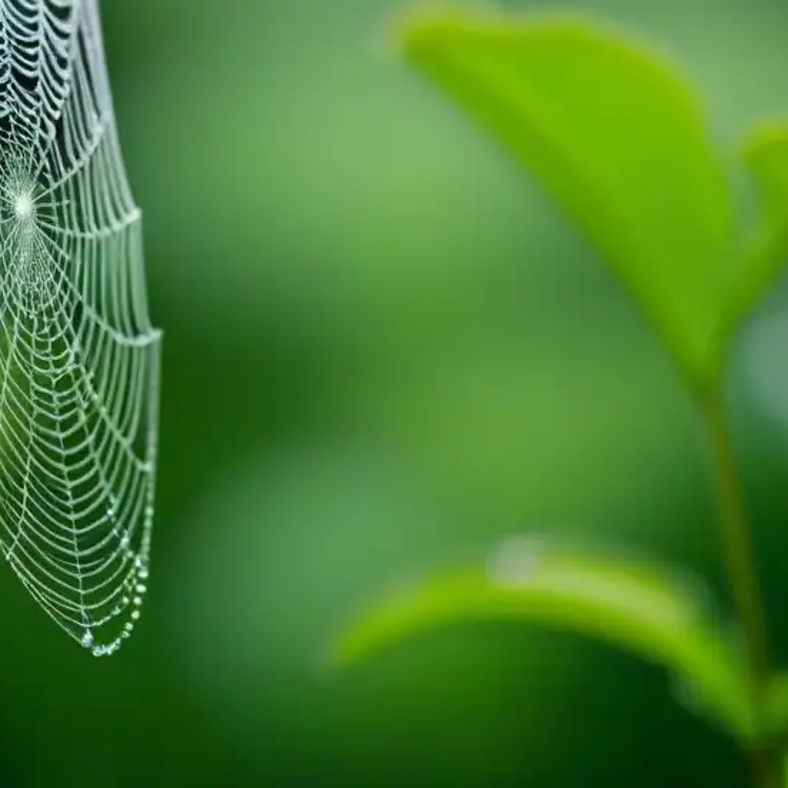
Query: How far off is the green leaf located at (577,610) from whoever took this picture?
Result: 0.339 m.
